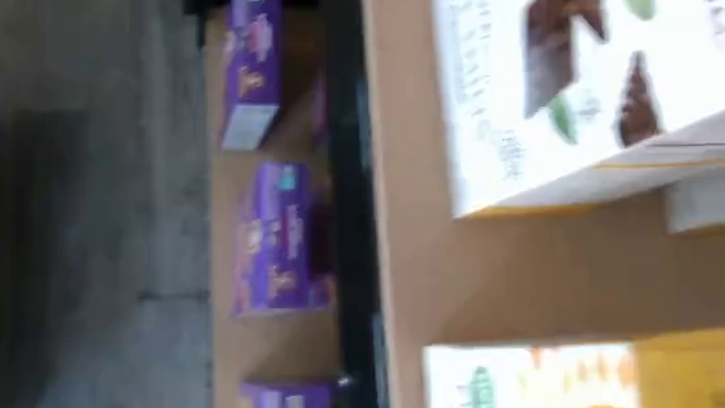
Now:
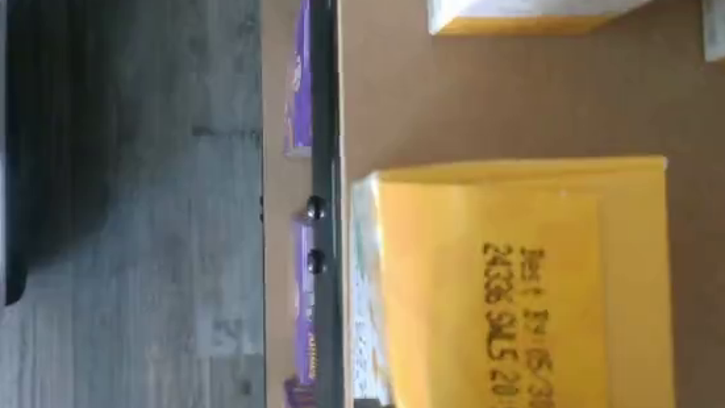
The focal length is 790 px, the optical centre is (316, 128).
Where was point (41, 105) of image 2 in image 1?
out of view
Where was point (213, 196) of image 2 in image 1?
[159, 363]
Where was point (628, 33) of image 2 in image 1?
[611, 213]
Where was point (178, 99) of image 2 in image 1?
[123, 264]
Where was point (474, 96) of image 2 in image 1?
[496, 270]
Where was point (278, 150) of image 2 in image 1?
[227, 313]
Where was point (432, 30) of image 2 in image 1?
[456, 215]
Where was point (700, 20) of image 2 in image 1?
[664, 201]
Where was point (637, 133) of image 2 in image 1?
[628, 297]
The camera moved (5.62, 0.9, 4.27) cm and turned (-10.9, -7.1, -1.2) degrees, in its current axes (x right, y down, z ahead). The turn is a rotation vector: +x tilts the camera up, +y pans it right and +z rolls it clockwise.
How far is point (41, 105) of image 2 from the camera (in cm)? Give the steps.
Match in image 1: out of view, so can't triangulate
Depth by eye: about 97.4 cm
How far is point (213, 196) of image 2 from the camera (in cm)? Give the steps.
Match in image 1: (159, 363)
Lens distortion: small
Without the rotation = (159, 363) rotated by (10.9, 7.1, 1.2) degrees = (260, 202)
Disparity in x = 260 - 213 = 47 px
Pixels from centre = 260 - 316 = -56 px
Depth = (focal length * move right - pixels from centre * move ahead) / disparity = (790 * 5.62 - (-56) * 4.27) / 47 = (4439.8 - (-239.12)) / 47 = 4678.92 / 47 = 99.6 cm
